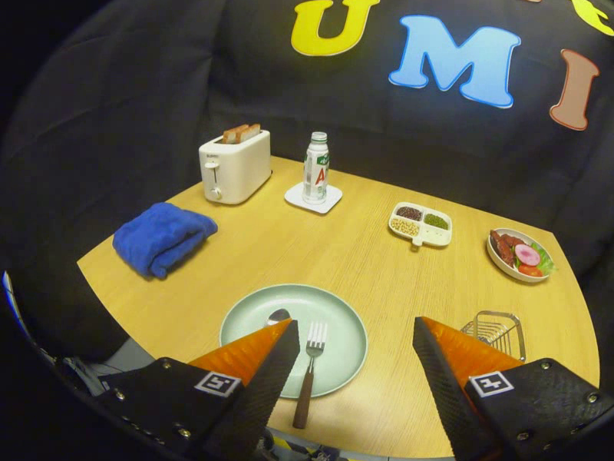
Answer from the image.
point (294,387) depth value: 24.5cm
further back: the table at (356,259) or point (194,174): Point (194,174)
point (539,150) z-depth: 41.1cm
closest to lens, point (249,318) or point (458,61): Point (249,318)
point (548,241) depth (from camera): 46.0cm
